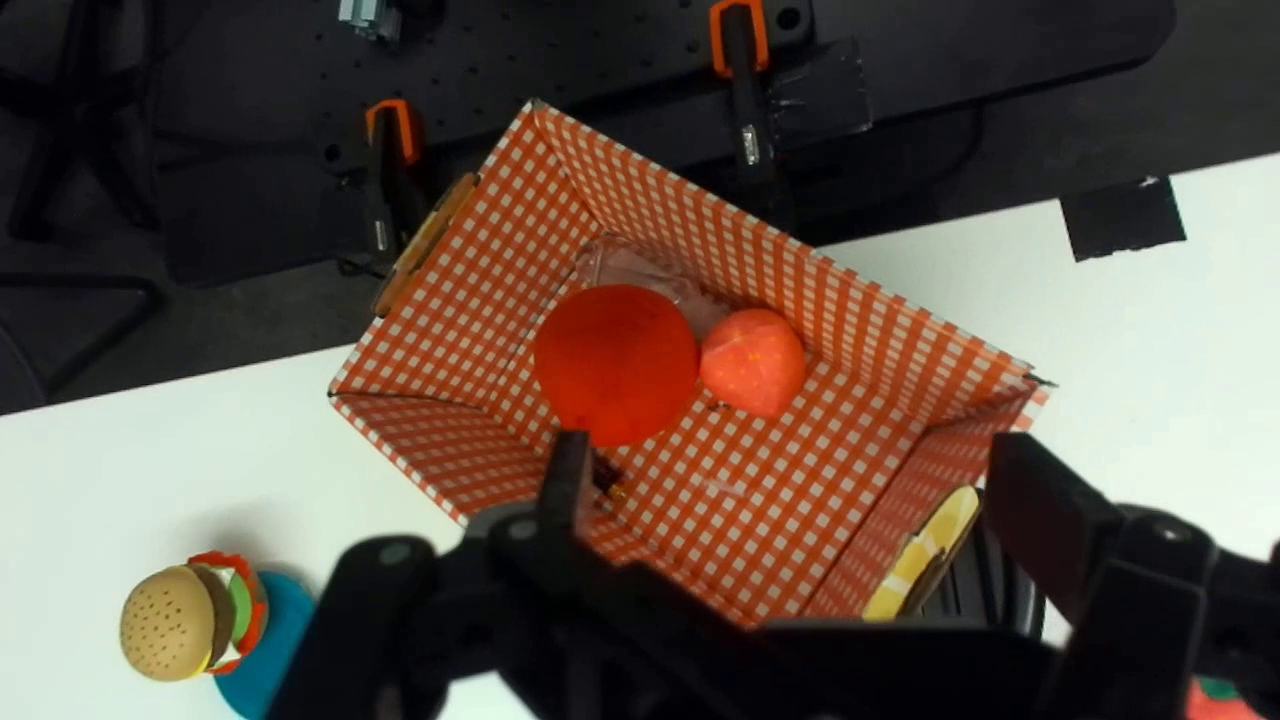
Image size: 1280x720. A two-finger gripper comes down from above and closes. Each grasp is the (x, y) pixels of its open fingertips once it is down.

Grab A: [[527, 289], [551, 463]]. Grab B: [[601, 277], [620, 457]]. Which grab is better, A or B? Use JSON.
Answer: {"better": "B", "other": "slips"}

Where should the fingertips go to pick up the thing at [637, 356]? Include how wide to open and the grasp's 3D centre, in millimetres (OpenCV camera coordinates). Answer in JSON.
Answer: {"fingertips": [[641, 271], [660, 453]], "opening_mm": 89, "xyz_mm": [3, 0, 355]}

